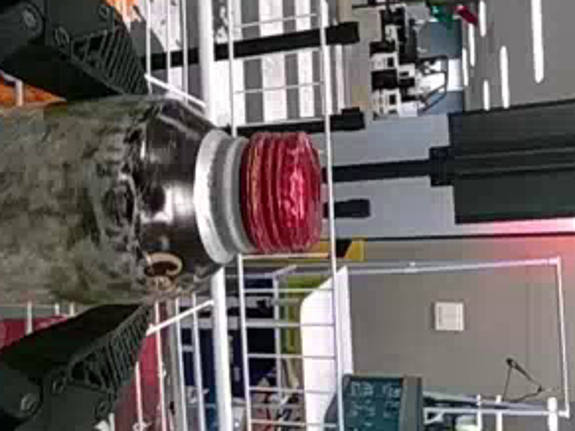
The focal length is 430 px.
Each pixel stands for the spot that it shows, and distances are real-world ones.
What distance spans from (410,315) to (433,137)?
81.2cm

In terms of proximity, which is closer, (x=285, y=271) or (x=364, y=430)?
(x=364, y=430)

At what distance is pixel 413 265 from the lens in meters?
1.762

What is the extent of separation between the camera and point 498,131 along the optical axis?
119.1cm

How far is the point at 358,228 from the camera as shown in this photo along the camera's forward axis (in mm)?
1994

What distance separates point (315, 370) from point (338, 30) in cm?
110.4

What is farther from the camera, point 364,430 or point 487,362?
point 487,362

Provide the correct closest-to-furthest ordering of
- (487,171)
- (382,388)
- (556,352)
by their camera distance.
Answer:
1. (487,171)
2. (382,388)
3. (556,352)

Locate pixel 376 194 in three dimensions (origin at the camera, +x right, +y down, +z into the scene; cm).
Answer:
(41.3, -9.7, 196.1)

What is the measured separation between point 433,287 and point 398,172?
0.892 meters

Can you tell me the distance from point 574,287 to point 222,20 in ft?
7.289

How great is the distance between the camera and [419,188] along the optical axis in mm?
1898

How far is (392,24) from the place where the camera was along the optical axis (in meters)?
8.233

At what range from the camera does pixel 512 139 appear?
3.699ft

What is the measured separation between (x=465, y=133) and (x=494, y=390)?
1212 mm

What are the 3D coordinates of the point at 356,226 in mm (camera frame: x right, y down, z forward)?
(326, 50, 1996)

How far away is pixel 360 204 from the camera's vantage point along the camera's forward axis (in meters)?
1.500

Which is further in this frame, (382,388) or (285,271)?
(285,271)

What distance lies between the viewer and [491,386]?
180.1 cm

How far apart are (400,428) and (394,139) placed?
1.272m

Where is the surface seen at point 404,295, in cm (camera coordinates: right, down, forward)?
(53.4, 36.5, 193.2)

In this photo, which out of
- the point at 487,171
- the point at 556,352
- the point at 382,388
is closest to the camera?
the point at 487,171

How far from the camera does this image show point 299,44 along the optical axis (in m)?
1.520
